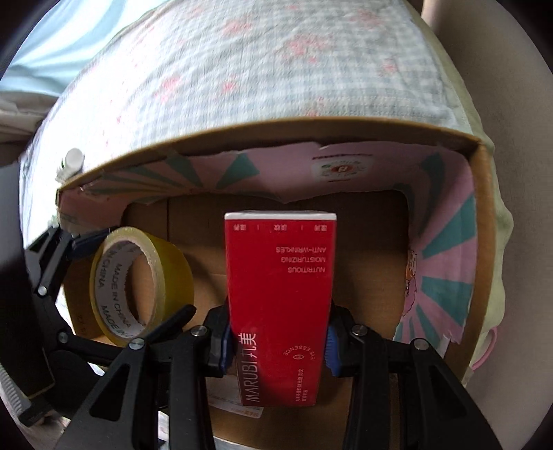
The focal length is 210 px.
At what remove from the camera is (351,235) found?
0.440 ft

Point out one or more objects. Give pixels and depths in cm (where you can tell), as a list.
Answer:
- pink ring (488, 350)
- red carton (280, 294): 8.3 cm
- tape roll (172, 270): 12.7 cm
- box floor (366, 249): 13.2 cm

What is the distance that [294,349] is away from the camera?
8.6 centimetres

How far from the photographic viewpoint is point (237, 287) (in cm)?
8.2

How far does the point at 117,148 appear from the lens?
0.689ft

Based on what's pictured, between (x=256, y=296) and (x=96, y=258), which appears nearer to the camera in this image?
(x=256, y=296)

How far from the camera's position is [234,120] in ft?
0.524

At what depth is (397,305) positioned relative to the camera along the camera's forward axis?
0.127 metres

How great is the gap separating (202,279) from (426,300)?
165mm

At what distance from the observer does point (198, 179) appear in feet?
0.378

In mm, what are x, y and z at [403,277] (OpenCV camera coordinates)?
(87, 30, 126)

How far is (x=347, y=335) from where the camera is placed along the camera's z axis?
0.077 meters

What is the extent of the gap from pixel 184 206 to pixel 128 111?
0.192m

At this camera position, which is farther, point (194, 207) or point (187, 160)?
point (194, 207)

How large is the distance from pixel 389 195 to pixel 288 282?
3.74 inches

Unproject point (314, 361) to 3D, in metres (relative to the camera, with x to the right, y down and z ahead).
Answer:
(0.018, 0.061, 0.087)

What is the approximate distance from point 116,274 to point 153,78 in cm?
24.4

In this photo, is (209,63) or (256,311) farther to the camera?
(209,63)
